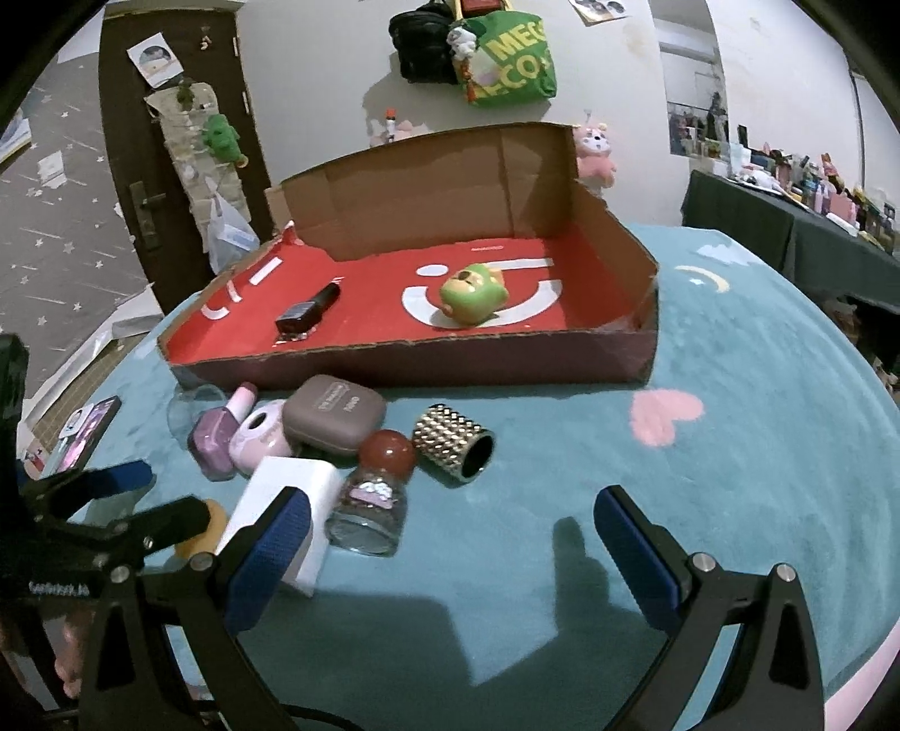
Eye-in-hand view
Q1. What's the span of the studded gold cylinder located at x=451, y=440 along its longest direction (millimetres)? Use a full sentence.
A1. The maximum extent of the studded gold cylinder located at x=451, y=440 is roughly 37 mm.

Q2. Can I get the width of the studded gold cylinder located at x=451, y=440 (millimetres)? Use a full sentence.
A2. For the studded gold cylinder located at x=451, y=440, the width is 24 mm.

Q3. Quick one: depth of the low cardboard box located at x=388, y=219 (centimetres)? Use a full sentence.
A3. Relative to the camera, the low cardboard box located at x=388, y=219 sits at a depth of 37.7 cm.

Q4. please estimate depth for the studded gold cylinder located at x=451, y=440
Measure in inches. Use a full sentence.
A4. From the lens, the studded gold cylinder located at x=451, y=440 is about 5.6 in away.

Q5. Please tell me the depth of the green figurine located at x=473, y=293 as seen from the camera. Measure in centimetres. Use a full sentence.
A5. From the lens, the green figurine located at x=473, y=293 is about 22.0 cm away.

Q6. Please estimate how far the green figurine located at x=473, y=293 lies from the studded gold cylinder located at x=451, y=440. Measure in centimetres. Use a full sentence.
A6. A string stretched from the green figurine located at x=473, y=293 to the studded gold cylinder located at x=451, y=440 would measure 11.6 cm.

